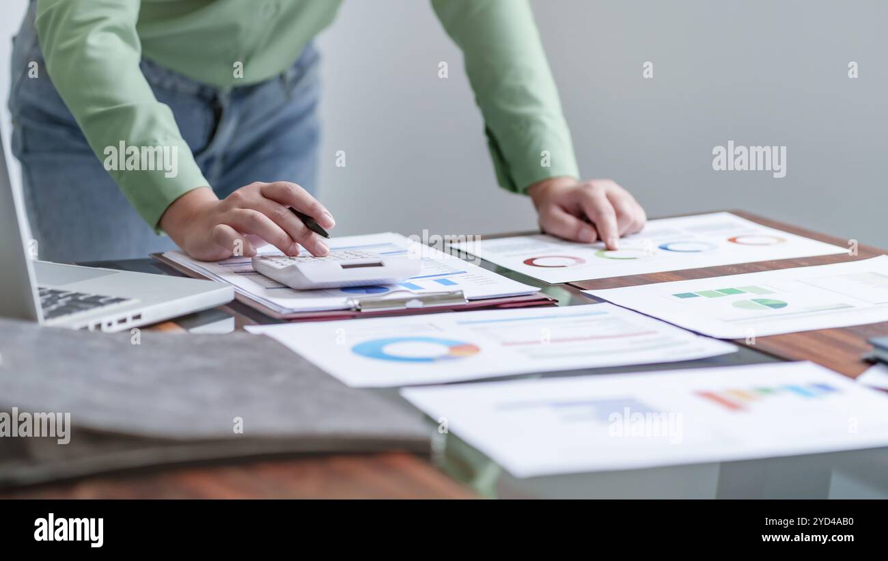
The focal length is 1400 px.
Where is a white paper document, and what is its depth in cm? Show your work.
Location: (488, 343)
Edges: (246, 329), (733, 346)
Span in the image = √((733 − 246)² + (346 − 329)²) = 487 px
True span ≈ 32.7 cm
Distance = focal length × true span ÷ span in the image = 1400 × 32.7 ÷ 487 = 94.0 cm
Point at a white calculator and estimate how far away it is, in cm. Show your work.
Location: (337, 269)
Edges: (253, 269), (422, 266)
Span in the image = √((422 − 253)² + (269 − 266)²) = 169 px
True span ≈ 13.0 cm
Distance = focal length × true span ÷ span in the image = 1400 × 13.0 ÷ 169 = 107.7 cm
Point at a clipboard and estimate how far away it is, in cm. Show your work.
Location: (378, 303)
Edges: (151, 257), (556, 303)
Span in the image = √((556 − 151)² + (303 − 257)²) = 408 px
True span ≈ 30.0 cm
Distance = focal length × true span ÷ span in the image = 1400 × 30.0 ÷ 408 = 102.9 cm
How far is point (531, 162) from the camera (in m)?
1.450
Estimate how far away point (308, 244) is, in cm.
112.9
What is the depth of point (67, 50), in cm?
122.9
